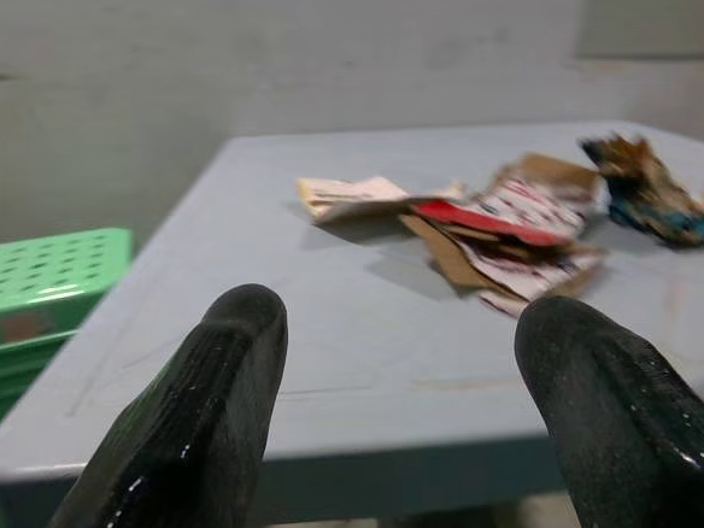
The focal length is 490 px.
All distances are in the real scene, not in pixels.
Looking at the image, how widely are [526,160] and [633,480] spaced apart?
416 millimetres

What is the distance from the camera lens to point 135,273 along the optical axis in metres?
0.35

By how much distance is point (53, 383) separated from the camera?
23.5 centimetres

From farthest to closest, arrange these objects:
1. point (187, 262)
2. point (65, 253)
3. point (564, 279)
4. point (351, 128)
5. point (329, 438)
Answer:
1. point (351, 128)
2. point (65, 253)
3. point (187, 262)
4. point (564, 279)
5. point (329, 438)

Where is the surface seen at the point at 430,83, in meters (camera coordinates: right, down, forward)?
(0.146, -0.333, 0.894)

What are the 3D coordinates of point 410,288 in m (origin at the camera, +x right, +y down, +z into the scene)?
(0.038, 0.016, 0.311)

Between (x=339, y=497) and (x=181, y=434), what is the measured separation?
16.0 cm

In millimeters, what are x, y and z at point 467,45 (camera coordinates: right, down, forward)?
(209, -397, 875)

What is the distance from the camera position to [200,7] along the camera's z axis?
2.728ft

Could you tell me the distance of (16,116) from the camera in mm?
850

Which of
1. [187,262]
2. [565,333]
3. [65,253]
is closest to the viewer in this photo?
[565,333]

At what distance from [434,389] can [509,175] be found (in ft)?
0.87

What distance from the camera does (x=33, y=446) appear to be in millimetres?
198

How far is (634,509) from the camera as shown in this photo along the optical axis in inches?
2.48

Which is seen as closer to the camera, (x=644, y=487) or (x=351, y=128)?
(x=644, y=487)

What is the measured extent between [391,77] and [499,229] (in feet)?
2.08

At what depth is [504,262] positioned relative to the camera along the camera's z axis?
0.33 m

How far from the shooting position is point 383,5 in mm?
849

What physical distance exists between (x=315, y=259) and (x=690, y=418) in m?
0.31

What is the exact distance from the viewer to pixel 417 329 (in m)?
0.27

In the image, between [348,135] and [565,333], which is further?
[348,135]

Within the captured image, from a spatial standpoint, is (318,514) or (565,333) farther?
(318,514)

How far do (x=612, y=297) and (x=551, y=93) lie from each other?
0.74m
